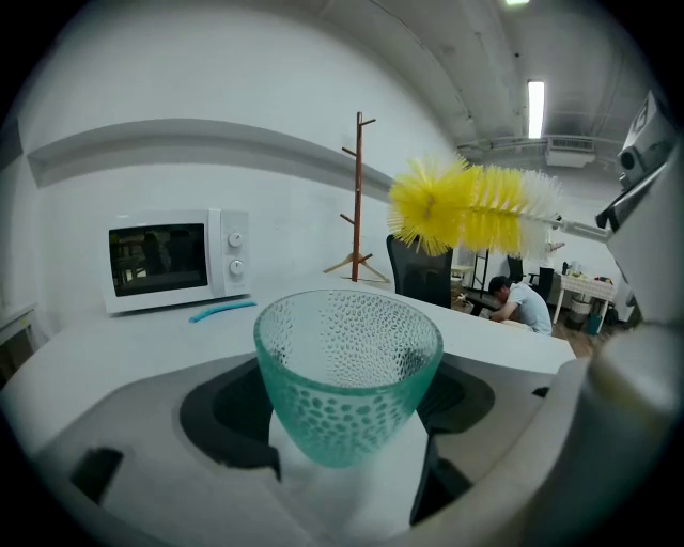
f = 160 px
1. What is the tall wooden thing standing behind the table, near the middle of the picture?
It is a coat stand with several pegs.
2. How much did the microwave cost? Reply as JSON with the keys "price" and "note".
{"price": null, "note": "The photo doesn't show what the microwave cost."}
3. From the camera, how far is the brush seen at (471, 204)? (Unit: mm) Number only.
80
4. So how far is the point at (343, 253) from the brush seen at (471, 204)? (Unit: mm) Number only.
1072
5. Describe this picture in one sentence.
A robot gripper holds a textured teal glass bowl while a yellow and white bristle brush is held up on the right, with a white table, a microwave, a wooden coat stand and a seated person in the room beyond.
